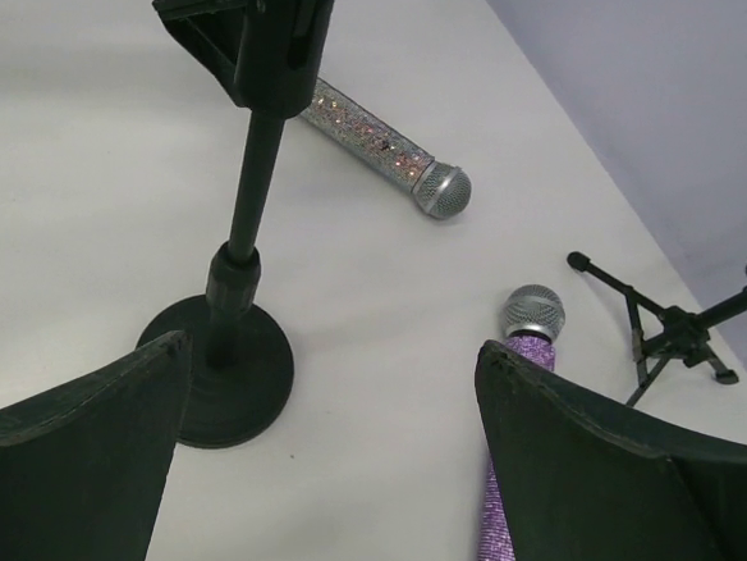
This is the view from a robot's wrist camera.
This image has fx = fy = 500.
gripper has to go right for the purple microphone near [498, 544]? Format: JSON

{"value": true}

